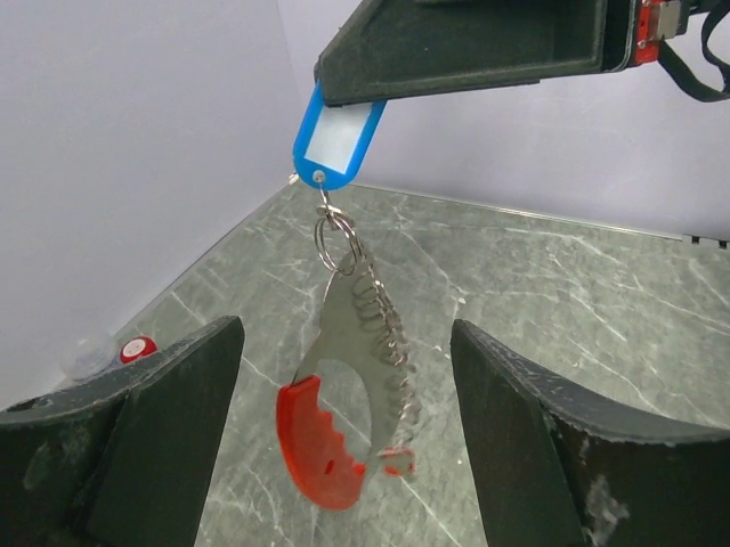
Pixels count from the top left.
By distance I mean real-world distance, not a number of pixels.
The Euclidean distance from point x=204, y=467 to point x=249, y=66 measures 696 millimeters.
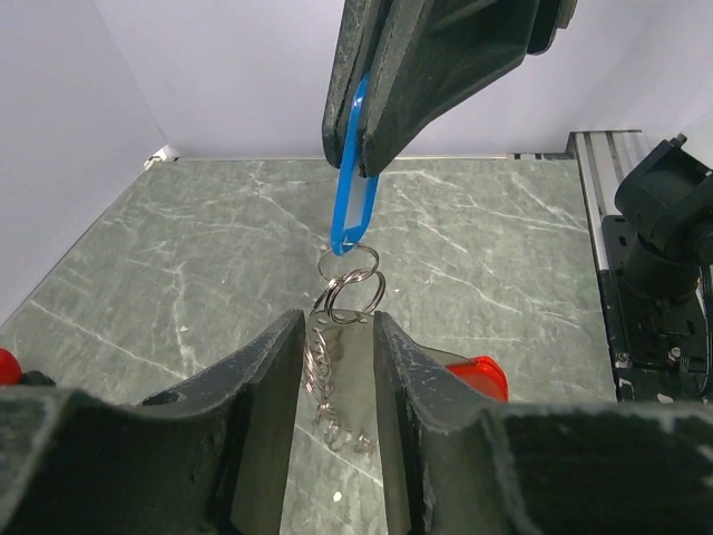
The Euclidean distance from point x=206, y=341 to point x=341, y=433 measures 194 millimeters.
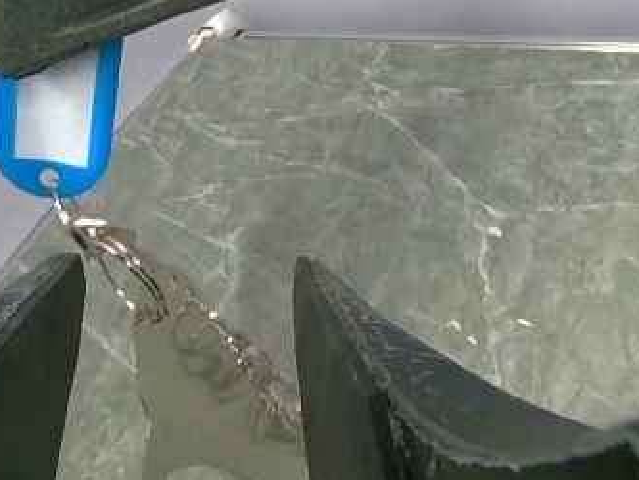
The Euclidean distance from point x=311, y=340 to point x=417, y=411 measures 25 millimeters.
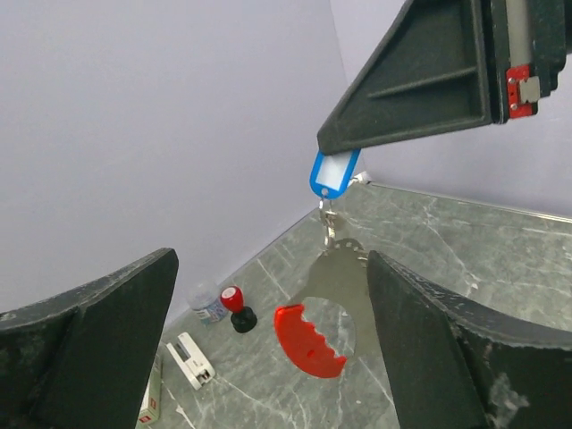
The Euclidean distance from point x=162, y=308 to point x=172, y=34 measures 550 millimeters.
